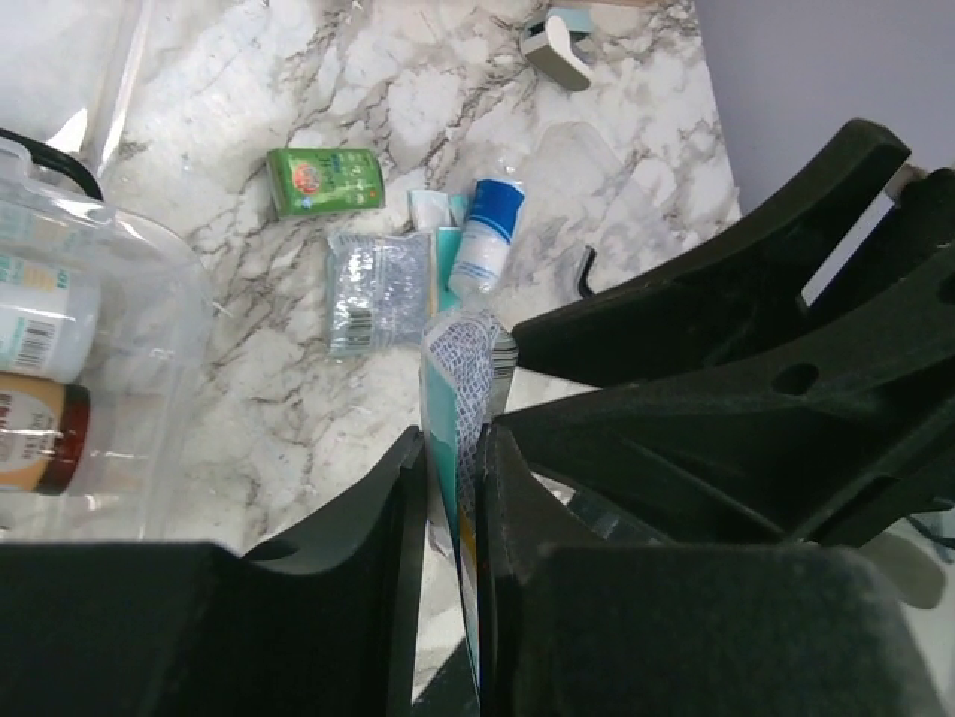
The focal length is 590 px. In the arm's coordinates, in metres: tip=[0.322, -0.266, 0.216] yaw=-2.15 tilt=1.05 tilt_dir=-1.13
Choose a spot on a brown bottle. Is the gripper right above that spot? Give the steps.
Brown bottle: pixel (45, 414)
Spot straight below the gripper: (202, 391)
Gap right in the image: about -0.070 m
Gap up in the image: about -0.001 m
Image right, in the arm's axes = (cos(yaw), sin(yaw)) = (cos(-2.15), sin(-2.15)) = (-0.547, -0.837)
Image up, in the arm's axes = (-sin(yaw), cos(yaw)) = (0.837, -0.547)
Move = gap right * image right + gap up * image up = -0.070 * (-0.547, -0.837) + (-0.001) * (0.837, -0.547) = (0.037, 0.059) m
Goal = tip + move = (0.322, -0.266) + (0.037, 0.059) = (0.359, -0.207) m
Length of the move = sqrt(0.037^2 + 0.059^2) = 0.070 m
Lined up (within 0.02 m)? 0.070 >= 0.02, so no
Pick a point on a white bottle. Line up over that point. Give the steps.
White bottle: pixel (499, 197)
Spot straight below the gripper: (202, 391)
Gap right in the image: about 0.175 m
Gap up in the image: about 0.117 m
Image right, in the arm's axes = (cos(yaw), sin(yaw)) = (cos(-2.15), sin(-2.15)) = (-0.547, -0.837)
Image up, in the arm's axes = (-sin(yaw), cos(yaw)) = (0.837, -0.547)
Move = gap right * image right + gap up * image up = 0.175 * (-0.547, -0.837) + 0.117 * (0.837, -0.547) = (0.002, -0.210) m
Goal = tip + move = (0.322, -0.266) + (0.002, -0.210) = (0.324, -0.476) m
Length of the move = sqrt(0.002^2 + (-0.210)^2) = 0.210 m
Lined up to begin with (within 0.02 m)? 0.210 >= 0.02, so no
